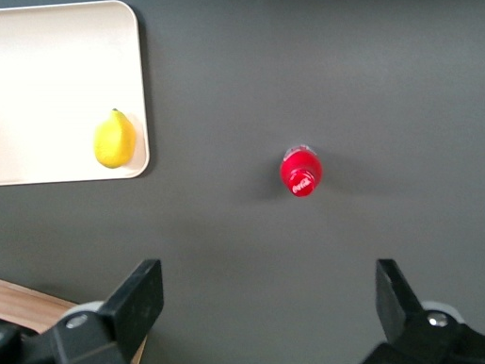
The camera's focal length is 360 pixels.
**Seen in the photo, is the bottle positioned left or right of the lemon?**
right

**Which side is the bottle on compared to the tray at pixel <62, 64> in the image, right or left?**
right

**The lemon wider than 5 inches?**
no

**Which way does the bottle have to go in the picture to reach the tray at pixel <62, 64>? Up or down?**
up

